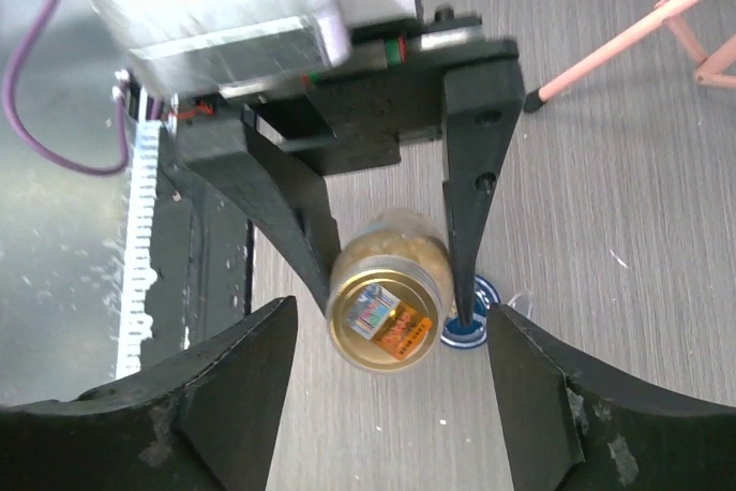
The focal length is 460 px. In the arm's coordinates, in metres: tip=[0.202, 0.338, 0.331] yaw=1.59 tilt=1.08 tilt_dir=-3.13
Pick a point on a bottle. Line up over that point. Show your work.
Bottle: pixel (392, 283)
Going straight down, the gripper lands at: (387, 312)
Gap right in the picture ≈ 0.002 m
Gap up in the picture ≈ 0.010 m
Picture right, in the arm's axes = (cos(yaw), sin(yaw)) = (cos(1.59), sin(1.59)) = (-0.019, 1.000)
Picture up, in the arm's axes = (-sin(yaw), cos(yaw)) = (-1.000, -0.019)
Move = gap right × picture right + gap up × picture up = 0.002 × (-0.019, 1.000) + 0.010 × (-1.000, -0.019) = (-0.010, 0.002) m
Target = tip + move = (0.202, 0.338) + (-0.010, 0.002) = (0.192, 0.340) m
Distance to move = √((-0.010)² + 0.002²) = 0.010 m
Lined up to begin with (within 0.02 m)? 0.010 < 0.02, so yes
